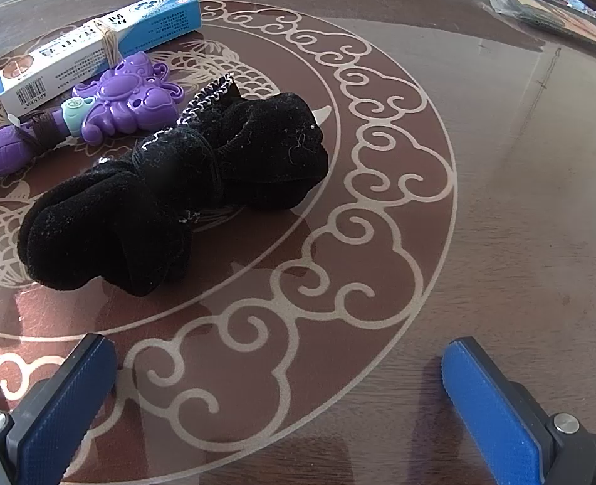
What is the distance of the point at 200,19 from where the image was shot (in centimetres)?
22.2

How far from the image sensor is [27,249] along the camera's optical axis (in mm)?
86

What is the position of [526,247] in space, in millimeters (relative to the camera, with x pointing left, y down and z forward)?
(-96, 3, 142)

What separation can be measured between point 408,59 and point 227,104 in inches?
5.65

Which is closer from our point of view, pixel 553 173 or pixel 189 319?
pixel 189 319

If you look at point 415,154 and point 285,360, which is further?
point 415,154

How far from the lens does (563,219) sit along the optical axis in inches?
5.98

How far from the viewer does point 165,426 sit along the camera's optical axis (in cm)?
10.0

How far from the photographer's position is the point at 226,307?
0.123m

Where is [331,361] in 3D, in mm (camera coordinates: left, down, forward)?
(-11, 37, 115)

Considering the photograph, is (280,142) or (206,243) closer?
(280,142)

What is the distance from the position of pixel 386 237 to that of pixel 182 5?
7.62 inches

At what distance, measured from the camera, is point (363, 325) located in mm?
122

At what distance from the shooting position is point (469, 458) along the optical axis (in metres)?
0.098

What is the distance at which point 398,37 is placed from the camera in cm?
23.7

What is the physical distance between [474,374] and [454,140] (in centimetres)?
12.3

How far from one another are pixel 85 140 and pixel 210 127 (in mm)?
78
